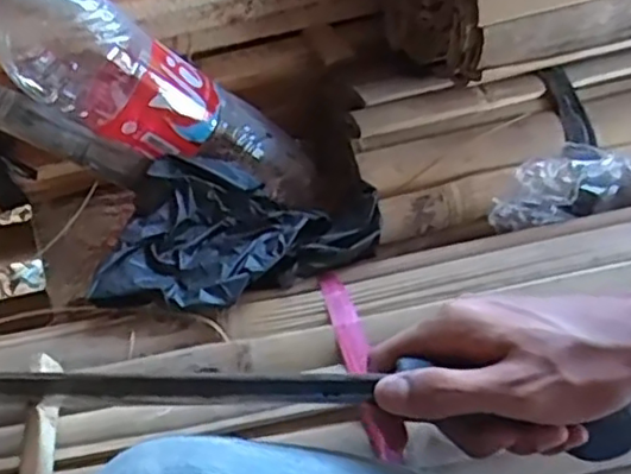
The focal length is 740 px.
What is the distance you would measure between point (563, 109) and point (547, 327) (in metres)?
0.280

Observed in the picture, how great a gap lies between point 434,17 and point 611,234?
0.671ft

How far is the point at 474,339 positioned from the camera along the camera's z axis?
0.371 m

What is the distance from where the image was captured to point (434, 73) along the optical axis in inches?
23.59

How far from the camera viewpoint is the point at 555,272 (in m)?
0.508

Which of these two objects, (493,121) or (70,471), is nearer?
(70,471)

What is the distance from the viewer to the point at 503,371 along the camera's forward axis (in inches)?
14.01

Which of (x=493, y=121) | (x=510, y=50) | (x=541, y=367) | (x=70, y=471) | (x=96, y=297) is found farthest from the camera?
(x=493, y=121)

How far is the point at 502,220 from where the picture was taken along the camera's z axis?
577 millimetres

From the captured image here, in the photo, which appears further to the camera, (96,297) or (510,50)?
(510,50)

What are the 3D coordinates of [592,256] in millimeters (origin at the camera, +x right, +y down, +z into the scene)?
(185, 13, 517)

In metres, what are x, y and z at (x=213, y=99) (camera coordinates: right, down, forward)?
(-0.078, -0.105, 0.554)

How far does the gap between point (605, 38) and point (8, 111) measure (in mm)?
433

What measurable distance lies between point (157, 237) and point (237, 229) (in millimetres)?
63

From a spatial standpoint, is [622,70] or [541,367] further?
[622,70]

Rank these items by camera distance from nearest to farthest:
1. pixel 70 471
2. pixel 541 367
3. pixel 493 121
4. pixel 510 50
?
pixel 541 367
pixel 70 471
pixel 510 50
pixel 493 121

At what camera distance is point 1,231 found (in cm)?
64.8

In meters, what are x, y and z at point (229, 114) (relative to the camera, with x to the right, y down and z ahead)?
(-0.068, -0.096, 0.575)

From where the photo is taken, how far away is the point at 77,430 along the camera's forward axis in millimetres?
434

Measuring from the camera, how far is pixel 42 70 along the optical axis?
1.705ft

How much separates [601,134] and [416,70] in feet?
0.491

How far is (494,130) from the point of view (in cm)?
58.0

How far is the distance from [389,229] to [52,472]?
284 millimetres
